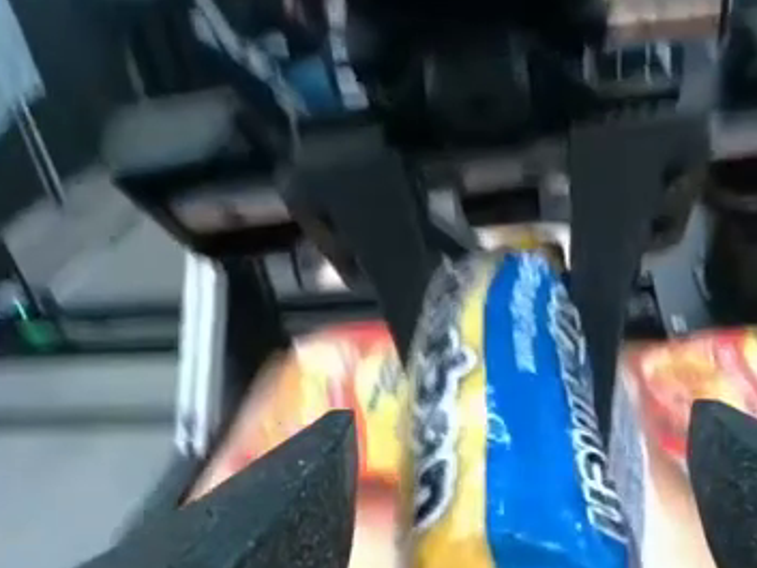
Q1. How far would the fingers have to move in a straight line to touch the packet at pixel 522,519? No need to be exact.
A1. 2 centimetres

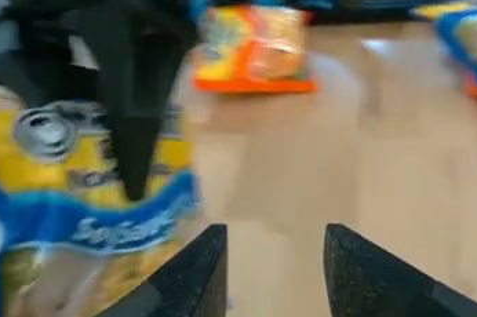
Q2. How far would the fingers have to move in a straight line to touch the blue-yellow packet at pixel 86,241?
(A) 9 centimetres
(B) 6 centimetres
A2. A

